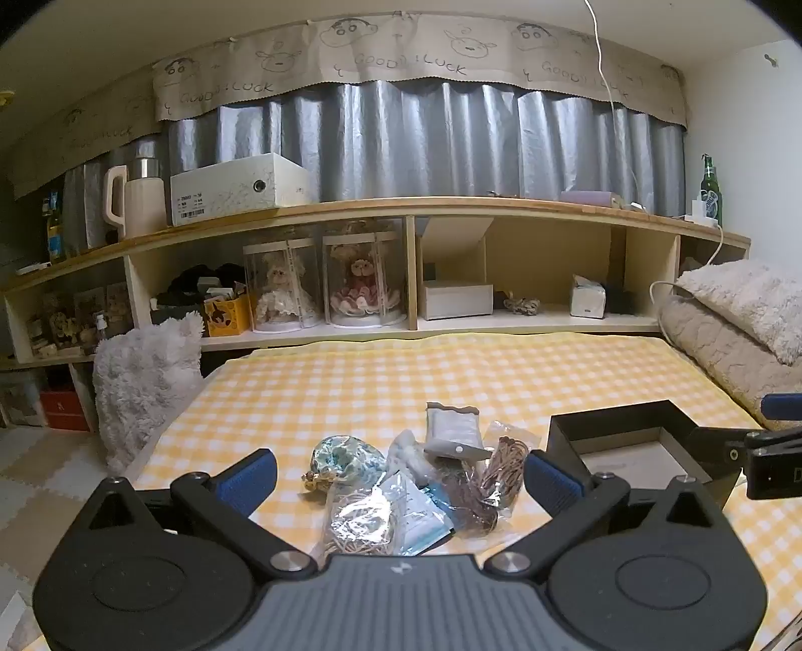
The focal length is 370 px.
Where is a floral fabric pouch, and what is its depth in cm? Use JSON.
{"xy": [346, 461], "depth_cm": 40.5}
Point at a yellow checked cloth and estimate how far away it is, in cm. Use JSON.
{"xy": [351, 380], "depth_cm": 64.5}
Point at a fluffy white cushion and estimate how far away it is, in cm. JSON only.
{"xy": [145, 380], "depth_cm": 67.4}
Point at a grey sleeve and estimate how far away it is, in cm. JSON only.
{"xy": [453, 433], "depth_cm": 46.2}
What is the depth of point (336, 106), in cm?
87.1
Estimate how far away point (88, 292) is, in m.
0.951
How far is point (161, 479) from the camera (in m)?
0.385
